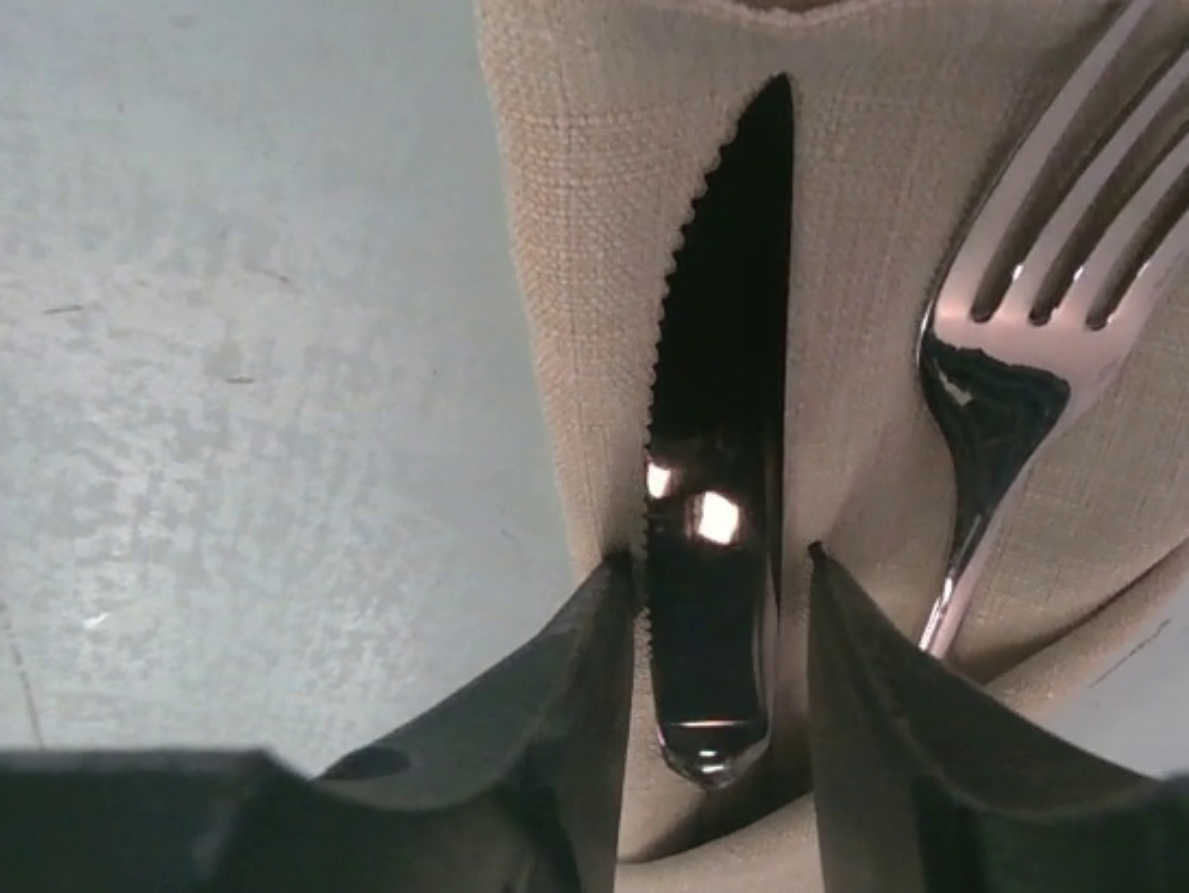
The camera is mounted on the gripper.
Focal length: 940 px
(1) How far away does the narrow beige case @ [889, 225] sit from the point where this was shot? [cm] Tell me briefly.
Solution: In this image, the depth of the narrow beige case @ [889, 225] is roughly 11 cm.
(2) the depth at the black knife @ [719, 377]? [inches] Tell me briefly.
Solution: The distance from the camera to the black knife @ [719, 377] is 5 in.
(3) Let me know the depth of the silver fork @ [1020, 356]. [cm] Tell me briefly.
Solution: Looking through the camera, the silver fork @ [1020, 356] is about 13 cm away.
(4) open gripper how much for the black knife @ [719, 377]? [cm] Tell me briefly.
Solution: To grasp the black knife @ [719, 377], the gripper must open about 2 cm.
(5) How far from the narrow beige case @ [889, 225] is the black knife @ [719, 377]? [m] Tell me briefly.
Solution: distance from the black knife @ [719, 377] to the narrow beige case @ [889, 225] is roughly 0.03 m
